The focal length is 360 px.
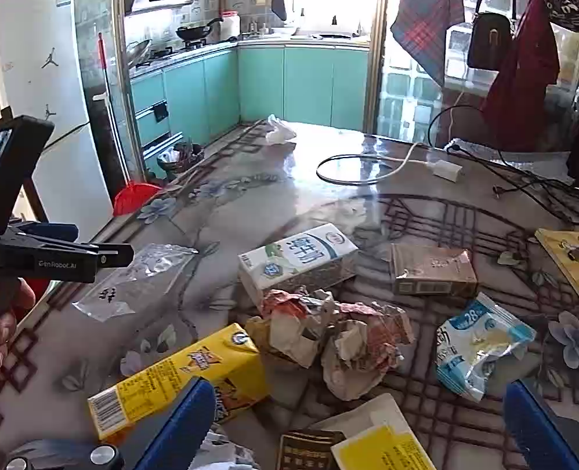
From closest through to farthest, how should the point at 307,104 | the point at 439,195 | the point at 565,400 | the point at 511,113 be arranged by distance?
the point at 565,400
the point at 439,195
the point at 511,113
the point at 307,104

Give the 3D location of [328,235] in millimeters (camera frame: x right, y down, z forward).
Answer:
(40, 1, 370)

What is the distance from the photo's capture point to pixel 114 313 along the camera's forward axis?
0.352m

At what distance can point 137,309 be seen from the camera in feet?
1.164

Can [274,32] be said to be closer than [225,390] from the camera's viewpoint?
No

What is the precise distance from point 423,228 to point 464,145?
0.618 m

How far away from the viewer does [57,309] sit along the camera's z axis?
1.188 feet

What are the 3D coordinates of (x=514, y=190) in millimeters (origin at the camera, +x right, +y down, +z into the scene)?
(379, -88, 523)

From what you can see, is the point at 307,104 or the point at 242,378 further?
the point at 307,104

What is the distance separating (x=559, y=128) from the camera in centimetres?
88.6

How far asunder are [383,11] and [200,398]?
1.193m

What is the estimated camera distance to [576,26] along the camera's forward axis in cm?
62.2

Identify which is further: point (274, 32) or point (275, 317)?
point (274, 32)

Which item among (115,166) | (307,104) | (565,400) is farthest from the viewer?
(307,104)

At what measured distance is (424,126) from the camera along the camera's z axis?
3.770 feet

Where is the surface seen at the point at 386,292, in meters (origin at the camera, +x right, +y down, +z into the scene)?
(0.099, 0.059, 0.351)

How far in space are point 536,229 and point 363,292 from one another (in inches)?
11.84

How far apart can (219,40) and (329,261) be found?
119.13 inches

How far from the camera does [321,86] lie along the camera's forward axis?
261.1 cm

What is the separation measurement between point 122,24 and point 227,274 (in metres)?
1.691

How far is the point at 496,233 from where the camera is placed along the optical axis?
0.426 meters

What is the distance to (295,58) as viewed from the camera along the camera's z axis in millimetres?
2553

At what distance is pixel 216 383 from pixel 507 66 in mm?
1055
